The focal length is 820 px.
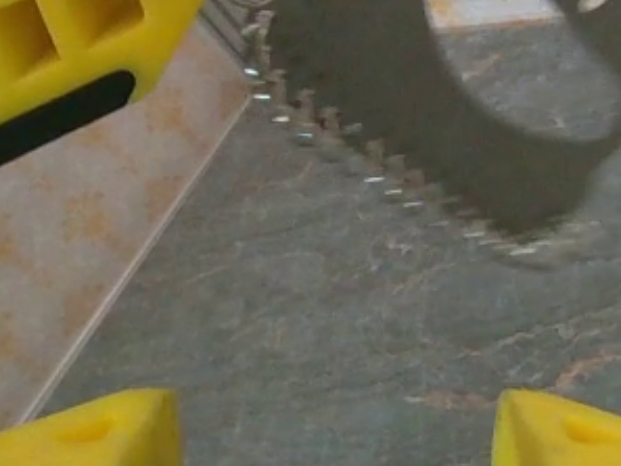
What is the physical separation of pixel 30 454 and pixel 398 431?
426 millimetres

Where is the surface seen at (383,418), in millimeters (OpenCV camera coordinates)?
(43, 108, 498)

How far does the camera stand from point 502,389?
1.508 ft

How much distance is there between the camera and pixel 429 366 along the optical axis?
0.500 m

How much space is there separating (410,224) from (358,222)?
5.1 centimetres

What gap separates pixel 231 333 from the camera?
633 mm

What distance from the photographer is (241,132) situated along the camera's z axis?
2.664ft

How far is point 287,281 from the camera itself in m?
0.630

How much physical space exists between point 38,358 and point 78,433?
0.786 metres

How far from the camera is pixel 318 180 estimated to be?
683mm

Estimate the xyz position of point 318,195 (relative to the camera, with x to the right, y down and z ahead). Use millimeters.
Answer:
(7, -32, 671)

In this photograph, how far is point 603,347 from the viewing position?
437 millimetres

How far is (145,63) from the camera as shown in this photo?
127 millimetres

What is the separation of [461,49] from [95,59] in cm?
58.8

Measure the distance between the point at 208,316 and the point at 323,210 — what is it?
0.405 ft

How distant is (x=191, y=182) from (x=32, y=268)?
172 mm

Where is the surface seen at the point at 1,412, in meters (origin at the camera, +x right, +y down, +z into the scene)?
(-0.292, 0.167, 0.809)

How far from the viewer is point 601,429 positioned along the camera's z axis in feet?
0.271

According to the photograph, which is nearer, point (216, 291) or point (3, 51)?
point (3, 51)
